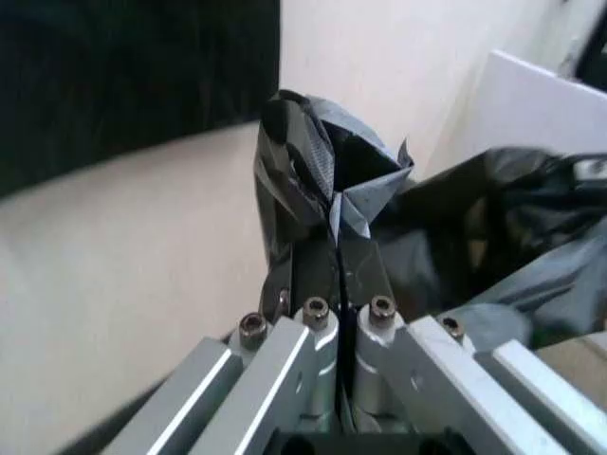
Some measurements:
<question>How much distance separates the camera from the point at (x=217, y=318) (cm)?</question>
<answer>Its depth is about 58 centimeters.</answer>
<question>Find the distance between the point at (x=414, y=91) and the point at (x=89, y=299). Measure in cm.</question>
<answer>Around 68 centimeters, point to point.</answer>
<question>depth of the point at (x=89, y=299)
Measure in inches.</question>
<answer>That's 15 inches.</answer>
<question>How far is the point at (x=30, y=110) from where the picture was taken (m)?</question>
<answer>Its depth is about 0.24 meters.</answer>
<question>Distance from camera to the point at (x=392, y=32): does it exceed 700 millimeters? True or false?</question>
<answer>False</answer>
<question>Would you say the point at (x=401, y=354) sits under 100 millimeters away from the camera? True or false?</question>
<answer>True</answer>
